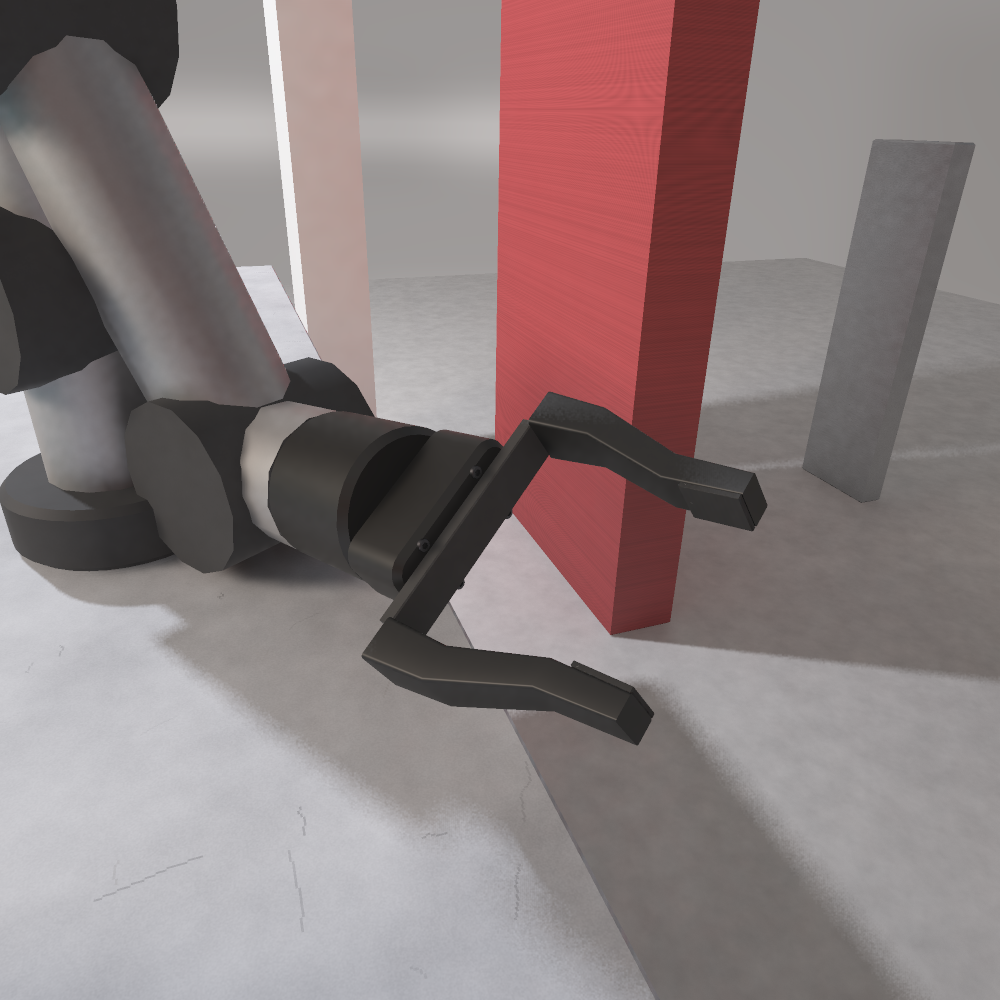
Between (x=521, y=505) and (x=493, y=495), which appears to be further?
(x=521, y=505)

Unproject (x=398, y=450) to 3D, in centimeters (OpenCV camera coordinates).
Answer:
(-3.9, -1.9, 29.4)

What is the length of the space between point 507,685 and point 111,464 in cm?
26.8

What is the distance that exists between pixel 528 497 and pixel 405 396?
1.059 meters

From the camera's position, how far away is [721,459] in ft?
7.343

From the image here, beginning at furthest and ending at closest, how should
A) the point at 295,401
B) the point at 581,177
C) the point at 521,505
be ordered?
the point at 521,505, the point at 581,177, the point at 295,401

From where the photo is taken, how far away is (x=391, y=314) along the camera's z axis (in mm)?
3790

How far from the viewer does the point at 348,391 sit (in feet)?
1.280

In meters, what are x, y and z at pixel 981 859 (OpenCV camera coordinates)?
(0.657, 0.491, 1.034)

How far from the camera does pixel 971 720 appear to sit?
4.182 feet

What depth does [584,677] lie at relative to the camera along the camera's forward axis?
0.209 m

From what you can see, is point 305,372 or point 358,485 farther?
point 305,372

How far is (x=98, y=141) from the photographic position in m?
0.309

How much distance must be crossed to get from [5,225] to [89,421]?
0.307ft

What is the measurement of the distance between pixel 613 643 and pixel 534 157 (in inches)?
37.65

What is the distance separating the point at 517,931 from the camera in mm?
219

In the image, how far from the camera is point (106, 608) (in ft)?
1.170

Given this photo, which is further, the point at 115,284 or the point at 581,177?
the point at 581,177

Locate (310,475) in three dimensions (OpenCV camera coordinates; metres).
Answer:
(-0.075, -0.010, 0.298)

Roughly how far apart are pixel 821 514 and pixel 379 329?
2.262 m

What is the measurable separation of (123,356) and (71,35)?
129 millimetres

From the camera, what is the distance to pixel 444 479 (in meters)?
0.279

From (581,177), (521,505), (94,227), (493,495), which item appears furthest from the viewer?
(521,505)
